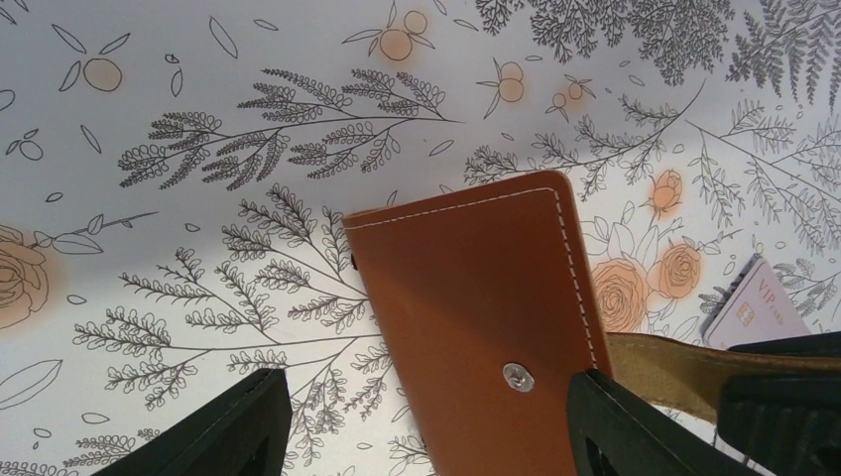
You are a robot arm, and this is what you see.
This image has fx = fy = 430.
How much do the fingers need to go left or right to get in line with the card at 758,317?
Right by 17.4cm.
Suppose you drive the end effector forward by 7.5cm. Would you still come up short of the card at 758,317? (yes/no)
Yes.
